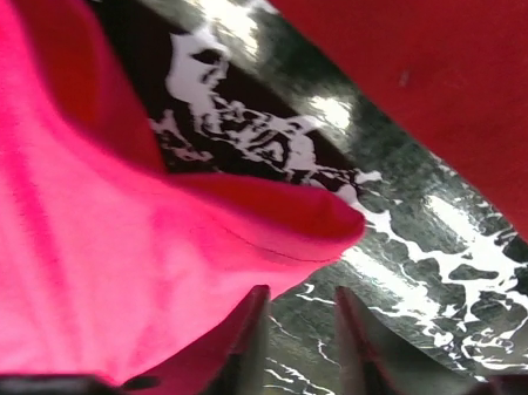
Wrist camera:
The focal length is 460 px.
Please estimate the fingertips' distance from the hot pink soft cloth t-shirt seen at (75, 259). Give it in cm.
9.6
